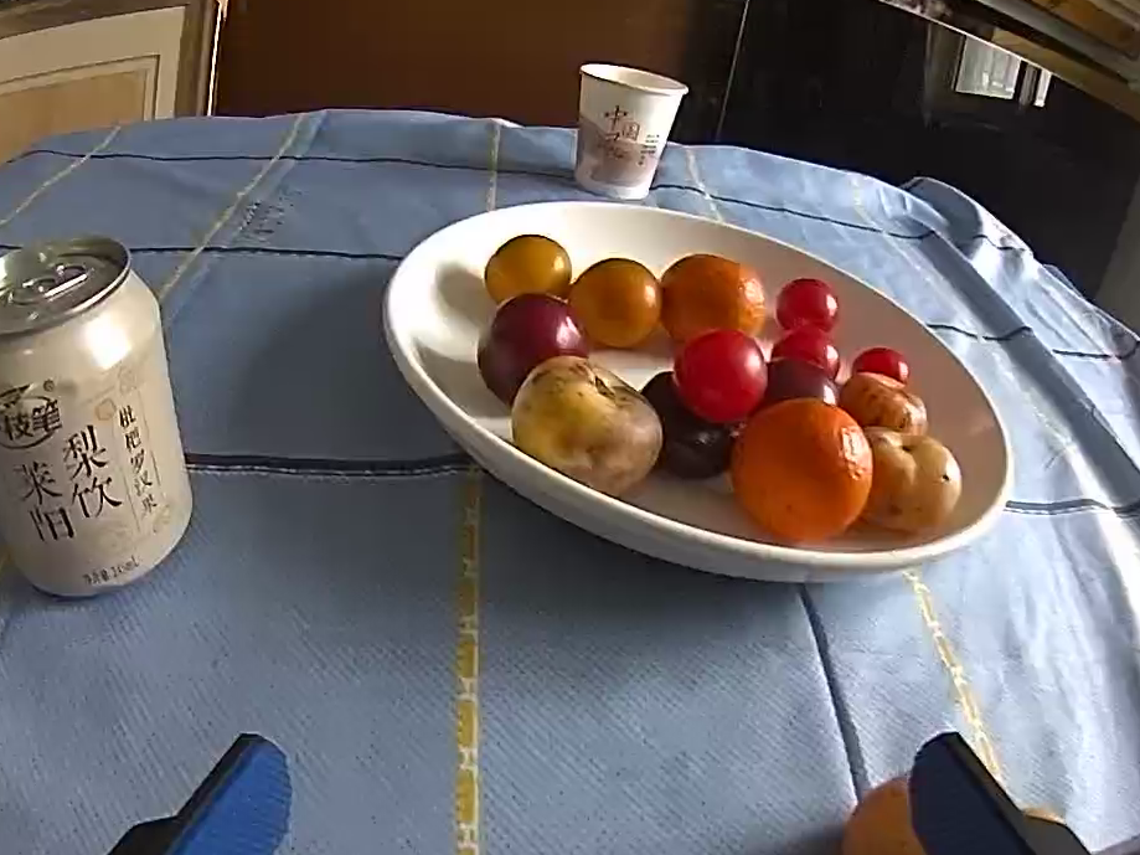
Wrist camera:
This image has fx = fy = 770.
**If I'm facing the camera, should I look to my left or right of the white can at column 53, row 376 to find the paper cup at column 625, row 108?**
left

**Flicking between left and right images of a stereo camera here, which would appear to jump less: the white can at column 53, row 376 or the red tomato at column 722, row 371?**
the red tomato

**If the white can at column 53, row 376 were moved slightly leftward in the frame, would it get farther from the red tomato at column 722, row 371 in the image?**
yes

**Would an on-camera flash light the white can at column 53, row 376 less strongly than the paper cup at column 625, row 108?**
no

